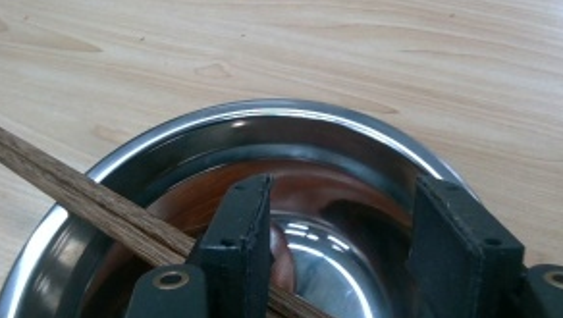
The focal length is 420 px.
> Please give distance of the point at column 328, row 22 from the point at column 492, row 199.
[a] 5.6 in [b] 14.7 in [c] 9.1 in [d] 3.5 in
[a]
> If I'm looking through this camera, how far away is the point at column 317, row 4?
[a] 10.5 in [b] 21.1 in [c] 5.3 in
[a]
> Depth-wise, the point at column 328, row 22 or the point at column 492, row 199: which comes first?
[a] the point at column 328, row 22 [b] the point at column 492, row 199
[b]
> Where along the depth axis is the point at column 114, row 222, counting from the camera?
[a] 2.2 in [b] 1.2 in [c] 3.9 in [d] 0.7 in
[c]
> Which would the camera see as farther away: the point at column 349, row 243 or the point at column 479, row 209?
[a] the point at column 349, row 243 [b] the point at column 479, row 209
[a]
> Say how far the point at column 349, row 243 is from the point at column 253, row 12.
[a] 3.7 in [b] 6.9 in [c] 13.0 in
[b]
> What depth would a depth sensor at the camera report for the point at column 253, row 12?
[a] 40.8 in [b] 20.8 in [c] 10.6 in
[c]
